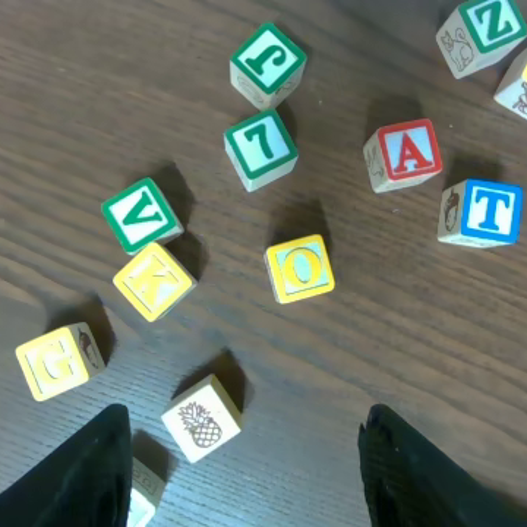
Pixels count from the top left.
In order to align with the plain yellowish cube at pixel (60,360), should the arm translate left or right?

left

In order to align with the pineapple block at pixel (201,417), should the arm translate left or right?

left

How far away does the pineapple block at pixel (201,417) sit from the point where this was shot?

roughly 9 inches

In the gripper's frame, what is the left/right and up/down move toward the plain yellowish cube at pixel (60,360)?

left: 4 inches, then down: 3 inches

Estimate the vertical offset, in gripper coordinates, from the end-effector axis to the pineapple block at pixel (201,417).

down: 4 inches

